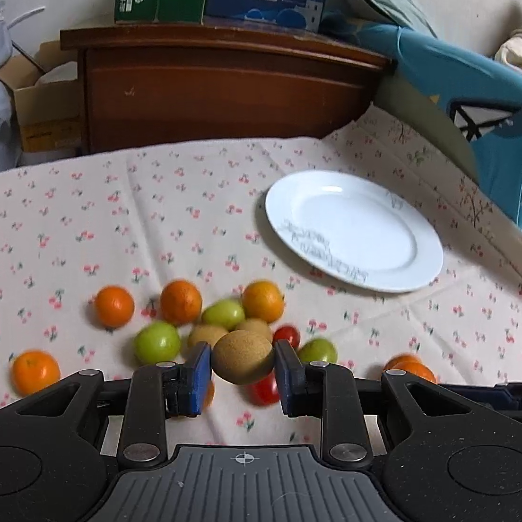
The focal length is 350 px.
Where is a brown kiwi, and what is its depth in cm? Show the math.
Pixel: (242, 356)
Edge pixels: (242, 330), (242, 385)
Size in pixels = 385 - 330 = 55 px
Actual size ≈ 2.3 cm
Distance = focal length × actual size / size in pixels = 350 × 2.3 / 55 = 14.6 cm
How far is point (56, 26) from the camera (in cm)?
60.7
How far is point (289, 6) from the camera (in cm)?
54.9
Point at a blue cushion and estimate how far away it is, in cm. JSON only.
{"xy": [495, 126], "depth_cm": 31.4}
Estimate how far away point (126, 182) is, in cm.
37.2
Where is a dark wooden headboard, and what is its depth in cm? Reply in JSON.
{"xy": [216, 84], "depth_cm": 44.8}
